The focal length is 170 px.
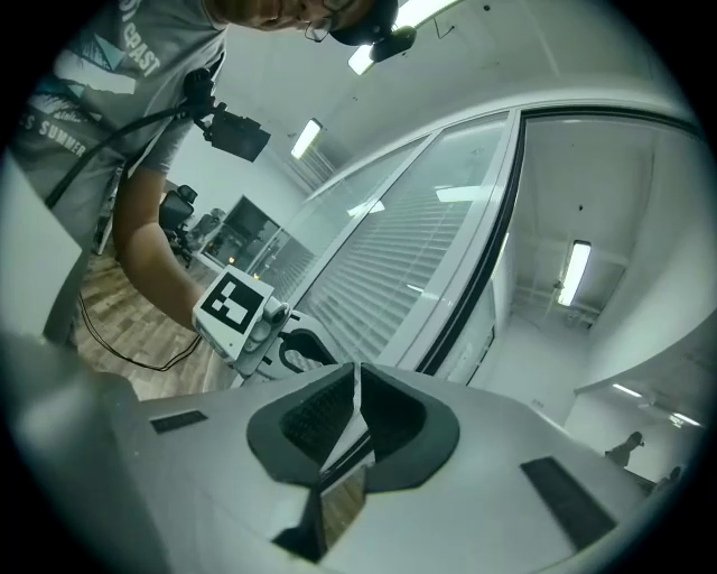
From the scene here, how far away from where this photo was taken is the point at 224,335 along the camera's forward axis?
0.456 feet

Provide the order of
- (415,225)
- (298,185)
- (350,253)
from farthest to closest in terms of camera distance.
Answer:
(298,185) > (350,253) > (415,225)

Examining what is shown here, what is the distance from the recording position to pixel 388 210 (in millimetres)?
551

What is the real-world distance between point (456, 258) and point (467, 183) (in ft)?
0.887

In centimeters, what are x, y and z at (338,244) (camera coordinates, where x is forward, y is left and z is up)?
(61.9, 7.7, 14.6)

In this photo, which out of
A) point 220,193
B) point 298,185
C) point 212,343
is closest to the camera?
point 212,343

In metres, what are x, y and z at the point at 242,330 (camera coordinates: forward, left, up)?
(0.154, 0.123, -0.049)

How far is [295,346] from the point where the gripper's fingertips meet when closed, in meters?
0.157

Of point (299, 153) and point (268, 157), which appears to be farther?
point (268, 157)

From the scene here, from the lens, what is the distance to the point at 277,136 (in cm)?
277.1

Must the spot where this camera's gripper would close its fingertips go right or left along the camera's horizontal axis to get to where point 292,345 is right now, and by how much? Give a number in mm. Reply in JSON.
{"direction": "left", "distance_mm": 89}

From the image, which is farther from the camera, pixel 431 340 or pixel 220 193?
pixel 220 193

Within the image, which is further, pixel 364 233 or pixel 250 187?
pixel 250 187

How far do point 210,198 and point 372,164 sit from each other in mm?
3927

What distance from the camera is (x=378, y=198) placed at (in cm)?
63.9

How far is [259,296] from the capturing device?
18.5 centimetres

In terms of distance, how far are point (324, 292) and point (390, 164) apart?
0.927 m

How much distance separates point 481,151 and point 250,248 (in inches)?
175.83

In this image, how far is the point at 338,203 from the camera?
3.731ft

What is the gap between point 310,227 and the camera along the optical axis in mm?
1309

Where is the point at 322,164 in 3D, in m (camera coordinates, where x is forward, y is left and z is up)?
(3.107, 0.793, 2.538)

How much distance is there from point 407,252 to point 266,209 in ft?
14.246

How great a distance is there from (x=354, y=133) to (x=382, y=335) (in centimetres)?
350.1

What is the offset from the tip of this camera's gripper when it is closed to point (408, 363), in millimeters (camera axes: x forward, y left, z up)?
(106, -73, -55)

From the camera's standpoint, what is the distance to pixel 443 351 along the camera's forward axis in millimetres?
226

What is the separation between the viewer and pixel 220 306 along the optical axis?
0.148m

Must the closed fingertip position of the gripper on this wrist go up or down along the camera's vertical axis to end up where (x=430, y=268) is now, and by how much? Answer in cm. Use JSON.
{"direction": "up", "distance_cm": 8.2}
